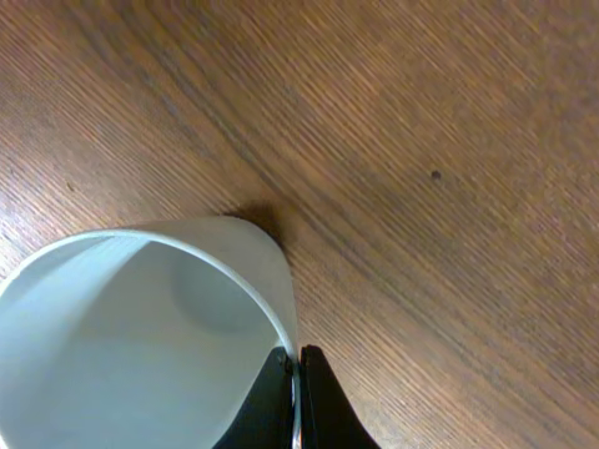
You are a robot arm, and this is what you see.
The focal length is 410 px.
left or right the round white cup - left
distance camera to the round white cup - 6 inches
